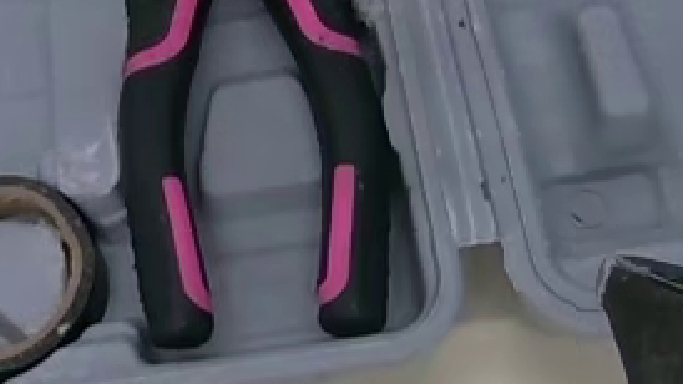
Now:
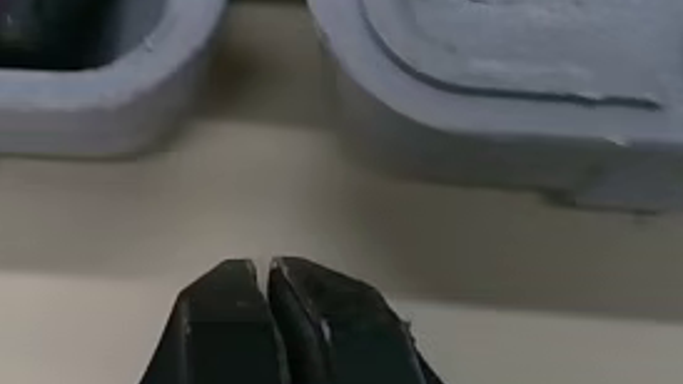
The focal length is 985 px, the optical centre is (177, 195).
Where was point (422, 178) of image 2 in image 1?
[582, 340]
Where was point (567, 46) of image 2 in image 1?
[643, 253]
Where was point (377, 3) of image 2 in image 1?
[544, 266]
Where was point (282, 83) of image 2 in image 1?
[487, 298]
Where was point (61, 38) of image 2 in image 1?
[375, 312]
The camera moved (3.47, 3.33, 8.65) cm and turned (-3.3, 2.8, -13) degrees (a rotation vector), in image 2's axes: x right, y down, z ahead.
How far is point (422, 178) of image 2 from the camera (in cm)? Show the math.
Match in image 1: (582, 340)
Lens distortion: small
With the camera's turn undone = (582, 340) rotated by (3.3, -2.8, 13) degrees = (489, 360)
Disparity in y = 360 − 178 = 182 px
Pixels from centre = 360 − 195 = 165 px
Depth = (focal length × move down − pixels from centre × move ahead) / disparity = (985 × 3.33 − 165 × 8.65) / 182 = (3280.05 − 1427.25) / 182 = 1852.8 / 182 = 10.2 cm
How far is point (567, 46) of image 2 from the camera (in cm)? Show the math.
Match in image 1: (643, 253)
Lens distortion: small
With the camera's turn undone = (643, 253) rotated by (3.3, -2.8, 13) degrees = (566, 291)
Disparity in y = 291 − 46 = 245 px
Pixels from centre = 291 − 195 = 96 px
Depth = (focal length × move down − pixels from centre × move ahead) / disparity = (985 × 3.33 − 96 × 8.65) / 245 = (3280.05 − 830.4) / 245 = 2449.65 / 245 = 10.0 cm
